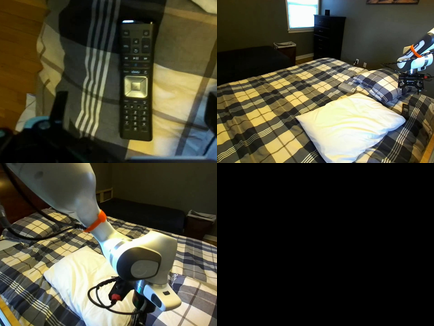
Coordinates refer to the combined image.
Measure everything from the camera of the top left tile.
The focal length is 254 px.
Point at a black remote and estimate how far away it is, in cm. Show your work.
Pixel: (136, 116)
Endpoints: (123, 81), (152, 81)
Span in the image = 152 − 123 = 29 px
Actual span ≈ 4.1 cm
Depth = focal length × actual span ÷ span in the image = 254 × 4.1 ÷ 29 = 35.9 cm
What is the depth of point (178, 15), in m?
0.32
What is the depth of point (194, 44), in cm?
32.7
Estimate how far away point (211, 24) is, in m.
0.31
